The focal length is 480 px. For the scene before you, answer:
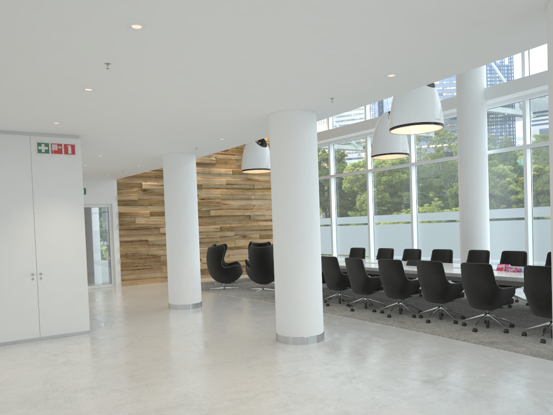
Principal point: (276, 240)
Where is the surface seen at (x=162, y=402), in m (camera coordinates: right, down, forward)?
(-1.05, 1.49, 4.41)

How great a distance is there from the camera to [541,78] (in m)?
9.95

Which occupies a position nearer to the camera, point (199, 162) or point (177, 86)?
point (177, 86)

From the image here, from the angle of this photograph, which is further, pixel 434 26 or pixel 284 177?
pixel 284 177

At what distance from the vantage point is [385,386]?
4.63 metres

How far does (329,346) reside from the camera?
20.4ft

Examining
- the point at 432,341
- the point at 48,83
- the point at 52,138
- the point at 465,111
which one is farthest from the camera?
the point at 465,111

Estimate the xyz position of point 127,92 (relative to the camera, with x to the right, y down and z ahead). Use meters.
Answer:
(-1.62, -1.62, 5.22)

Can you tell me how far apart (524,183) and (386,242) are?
14.4 ft

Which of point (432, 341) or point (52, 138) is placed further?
point (52, 138)

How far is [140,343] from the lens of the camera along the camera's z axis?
22.1ft

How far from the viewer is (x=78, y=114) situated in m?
6.14

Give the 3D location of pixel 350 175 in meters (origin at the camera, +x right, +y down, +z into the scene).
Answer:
(2.37, -2.08, 15.29)

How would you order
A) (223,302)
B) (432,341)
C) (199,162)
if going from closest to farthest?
(432,341)
(223,302)
(199,162)

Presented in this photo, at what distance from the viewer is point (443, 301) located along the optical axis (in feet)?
24.0

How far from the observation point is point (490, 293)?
6.58 m

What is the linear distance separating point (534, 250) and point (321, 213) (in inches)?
281

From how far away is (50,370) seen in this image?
5557mm

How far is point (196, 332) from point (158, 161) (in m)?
4.68

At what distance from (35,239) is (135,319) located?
231 centimetres

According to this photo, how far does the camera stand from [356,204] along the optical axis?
15.2 meters

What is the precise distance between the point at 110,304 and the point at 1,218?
4.03 metres

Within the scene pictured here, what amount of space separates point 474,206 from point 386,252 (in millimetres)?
2244
